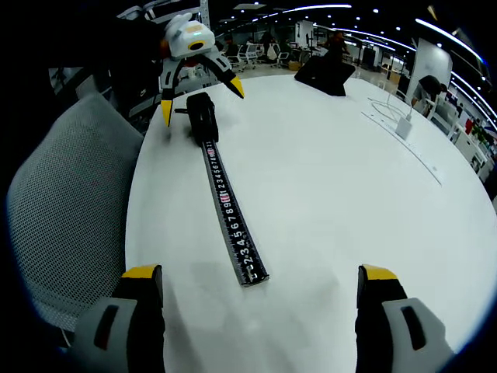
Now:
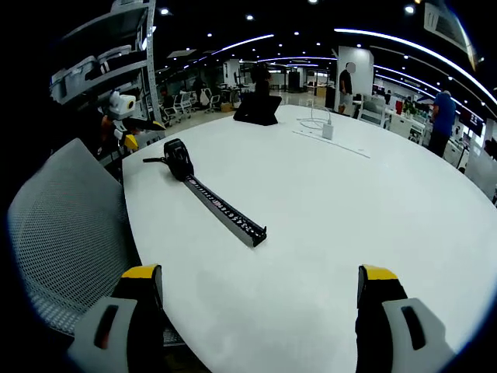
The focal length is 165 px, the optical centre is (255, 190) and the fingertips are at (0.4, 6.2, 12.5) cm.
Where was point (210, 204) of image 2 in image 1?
[214, 184]
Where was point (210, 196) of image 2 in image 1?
[219, 172]
